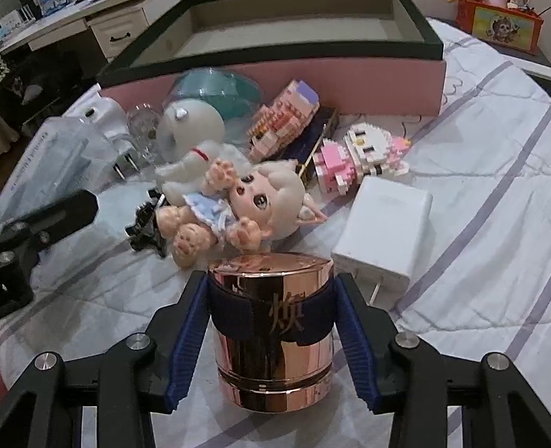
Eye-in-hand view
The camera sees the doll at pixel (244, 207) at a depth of 15.3 cm.
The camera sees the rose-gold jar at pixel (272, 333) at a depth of 9.7 cm.
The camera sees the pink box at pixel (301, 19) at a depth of 35.3 cm.
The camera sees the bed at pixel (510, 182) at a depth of 16.5 cm.
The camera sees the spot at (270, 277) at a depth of 9.6 cm.
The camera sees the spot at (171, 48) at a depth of 33.7 cm.
